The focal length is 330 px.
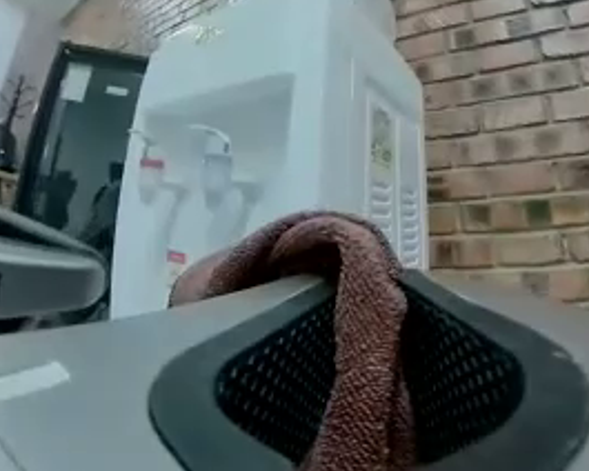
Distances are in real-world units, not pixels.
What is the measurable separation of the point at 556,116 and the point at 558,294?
0.30m

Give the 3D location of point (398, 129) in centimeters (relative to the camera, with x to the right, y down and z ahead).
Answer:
(12.2, -12.1, 37.2)

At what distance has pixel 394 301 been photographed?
8.9 centimetres

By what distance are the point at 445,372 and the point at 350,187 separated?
0.21m

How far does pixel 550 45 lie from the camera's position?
1.370 feet

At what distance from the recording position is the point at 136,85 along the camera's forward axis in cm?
87.2

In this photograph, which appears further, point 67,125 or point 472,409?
point 67,125

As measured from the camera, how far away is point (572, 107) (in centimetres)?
41.3

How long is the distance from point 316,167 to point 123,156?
0.81 metres

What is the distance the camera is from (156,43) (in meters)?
1.32

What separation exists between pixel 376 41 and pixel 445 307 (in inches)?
13.05

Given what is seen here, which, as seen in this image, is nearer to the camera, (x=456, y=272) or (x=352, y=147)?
(x=352, y=147)

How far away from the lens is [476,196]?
0.54 m

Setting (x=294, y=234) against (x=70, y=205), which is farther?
(x=70, y=205)

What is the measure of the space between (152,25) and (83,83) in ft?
2.58

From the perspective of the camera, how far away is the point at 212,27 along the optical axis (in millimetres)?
322

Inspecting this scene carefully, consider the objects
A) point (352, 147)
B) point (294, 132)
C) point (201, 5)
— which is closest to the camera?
point (294, 132)

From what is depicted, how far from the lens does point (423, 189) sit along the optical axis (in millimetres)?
440

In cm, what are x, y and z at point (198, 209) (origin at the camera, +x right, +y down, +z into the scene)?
(-10.0, -2.4, 36.7)

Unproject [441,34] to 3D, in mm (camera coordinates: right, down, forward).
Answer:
(293, -397, 549)

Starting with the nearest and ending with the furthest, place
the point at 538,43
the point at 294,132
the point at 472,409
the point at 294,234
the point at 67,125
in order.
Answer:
the point at 472,409
the point at 294,234
the point at 294,132
the point at 538,43
the point at 67,125

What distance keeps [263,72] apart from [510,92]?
475mm

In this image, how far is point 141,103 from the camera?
0.41 metres
